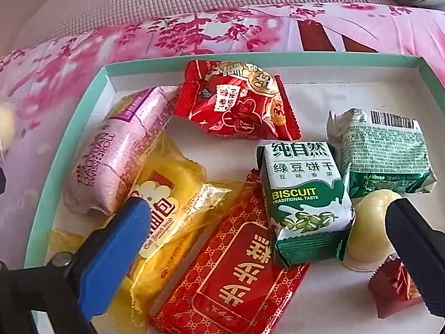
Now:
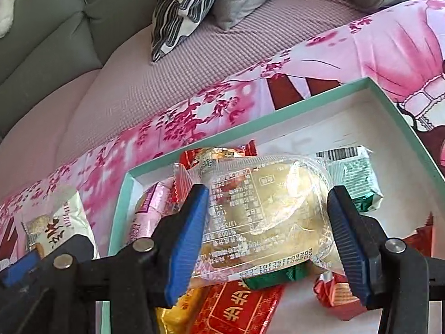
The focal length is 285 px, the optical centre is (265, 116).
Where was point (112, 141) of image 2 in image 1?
[85, 34]
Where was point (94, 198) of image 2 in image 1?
[46, 92]
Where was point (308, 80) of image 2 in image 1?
[344, 38]
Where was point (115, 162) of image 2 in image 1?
[83, 56]
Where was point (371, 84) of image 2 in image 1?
[422, 65]
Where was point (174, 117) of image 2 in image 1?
[173, 25]
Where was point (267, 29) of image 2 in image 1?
out of view
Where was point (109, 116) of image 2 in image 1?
[89, 8]
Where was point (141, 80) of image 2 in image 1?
out of view
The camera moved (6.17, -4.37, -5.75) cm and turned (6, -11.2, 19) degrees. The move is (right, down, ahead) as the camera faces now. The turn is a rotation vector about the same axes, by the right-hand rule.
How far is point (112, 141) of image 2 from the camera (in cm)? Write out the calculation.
Match in image 1: (85, 34)
Lens distortion: too large to triangulate
Depth by eye: about 43.2 cm
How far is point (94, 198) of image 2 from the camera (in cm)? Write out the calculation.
Match in image 1: (46, 92)
Lens distortion: too large to triangulate
Depth by eye: about 34.0 cm
